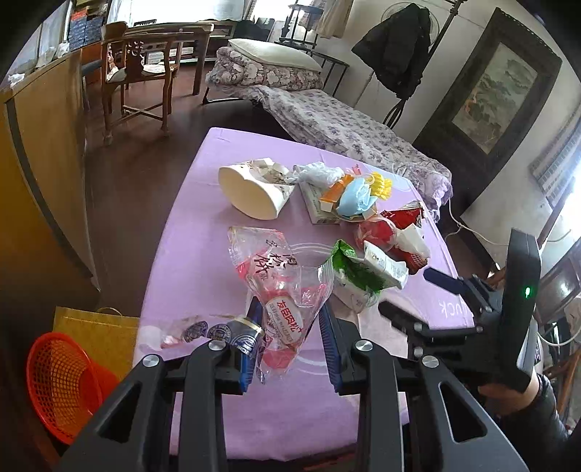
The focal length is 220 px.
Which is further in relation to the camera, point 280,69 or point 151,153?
point 280,69

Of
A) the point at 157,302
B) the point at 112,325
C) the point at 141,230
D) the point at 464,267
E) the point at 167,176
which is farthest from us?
the point at 464,267

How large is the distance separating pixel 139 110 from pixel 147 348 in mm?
1572

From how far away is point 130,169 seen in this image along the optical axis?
89.5 cm

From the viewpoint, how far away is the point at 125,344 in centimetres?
38.3

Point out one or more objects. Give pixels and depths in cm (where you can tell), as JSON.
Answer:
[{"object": "orange basket", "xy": [62, 381]}, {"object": "purple table", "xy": [189, 254], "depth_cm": 21.7}, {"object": "yellow paper bag", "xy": [98, 334]}]

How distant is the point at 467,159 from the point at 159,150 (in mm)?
1900

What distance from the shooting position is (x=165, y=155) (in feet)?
3.345

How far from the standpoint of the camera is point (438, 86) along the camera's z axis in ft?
3.308

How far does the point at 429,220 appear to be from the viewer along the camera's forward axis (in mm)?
421

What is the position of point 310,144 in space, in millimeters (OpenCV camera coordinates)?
(91, -493, 992)

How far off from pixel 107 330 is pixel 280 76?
1.613 metres

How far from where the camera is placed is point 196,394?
0.052 metres

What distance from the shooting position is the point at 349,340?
84mm

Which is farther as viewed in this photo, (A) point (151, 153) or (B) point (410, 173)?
(A) point (151, 153)

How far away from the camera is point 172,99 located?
144.5cm

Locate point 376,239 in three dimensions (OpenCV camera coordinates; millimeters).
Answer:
(108, -11, 273)

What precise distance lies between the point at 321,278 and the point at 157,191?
1.029m
